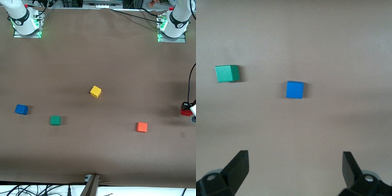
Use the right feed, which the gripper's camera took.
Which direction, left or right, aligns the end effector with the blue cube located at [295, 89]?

left

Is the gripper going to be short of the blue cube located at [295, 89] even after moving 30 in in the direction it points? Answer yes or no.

no

